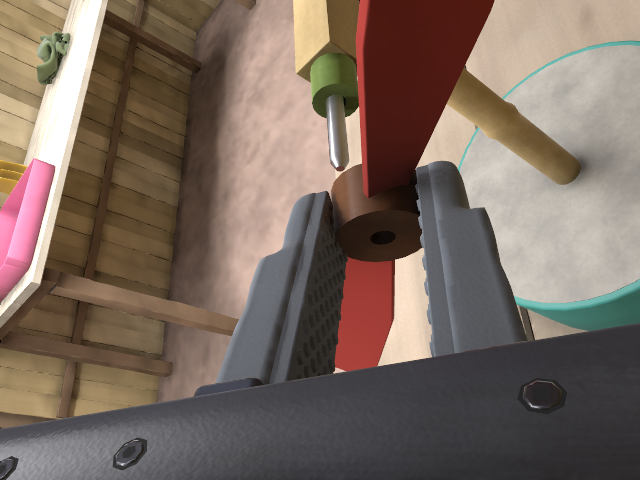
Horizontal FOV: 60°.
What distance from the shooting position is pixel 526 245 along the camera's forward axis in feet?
1.10

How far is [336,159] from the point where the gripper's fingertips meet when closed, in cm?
2.3

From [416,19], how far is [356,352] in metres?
0.16

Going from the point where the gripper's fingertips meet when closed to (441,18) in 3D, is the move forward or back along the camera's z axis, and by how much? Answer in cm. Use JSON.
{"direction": "back", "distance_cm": 5.5}

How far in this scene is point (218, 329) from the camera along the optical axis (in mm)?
2026

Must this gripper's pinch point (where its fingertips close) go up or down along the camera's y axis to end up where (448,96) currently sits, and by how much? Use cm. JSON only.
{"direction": "up", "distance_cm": 2.2}

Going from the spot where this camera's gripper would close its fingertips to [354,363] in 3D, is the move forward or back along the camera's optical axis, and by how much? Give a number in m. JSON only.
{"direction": "forward", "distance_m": 0.089}

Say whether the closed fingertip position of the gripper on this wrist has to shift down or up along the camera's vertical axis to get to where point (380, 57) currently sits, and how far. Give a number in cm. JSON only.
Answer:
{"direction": "up", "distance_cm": 2.4}

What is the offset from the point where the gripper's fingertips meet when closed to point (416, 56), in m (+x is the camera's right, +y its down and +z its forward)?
(0.001, -0.026, -0.050)

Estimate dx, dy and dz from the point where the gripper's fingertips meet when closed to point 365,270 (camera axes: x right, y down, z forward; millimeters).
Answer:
(-2, 18, 22)

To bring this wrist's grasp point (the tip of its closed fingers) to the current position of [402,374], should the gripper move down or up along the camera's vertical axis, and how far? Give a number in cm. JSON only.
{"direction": "down", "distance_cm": 2.5}

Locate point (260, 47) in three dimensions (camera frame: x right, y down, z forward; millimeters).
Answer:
(-306, -991, 2842)

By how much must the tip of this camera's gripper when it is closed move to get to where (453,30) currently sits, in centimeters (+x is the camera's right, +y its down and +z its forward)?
(0.8, -3.1, -5.1)

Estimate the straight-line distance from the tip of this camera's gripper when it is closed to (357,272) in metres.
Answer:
0.03

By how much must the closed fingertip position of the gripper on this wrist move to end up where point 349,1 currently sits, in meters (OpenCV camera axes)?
(-0.006, -0.080, 0.051)

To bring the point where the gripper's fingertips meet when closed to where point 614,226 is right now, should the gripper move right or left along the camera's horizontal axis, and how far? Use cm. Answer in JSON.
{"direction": "right", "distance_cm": 14.2}

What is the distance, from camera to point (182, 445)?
69 mm

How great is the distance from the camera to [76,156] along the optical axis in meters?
2.74
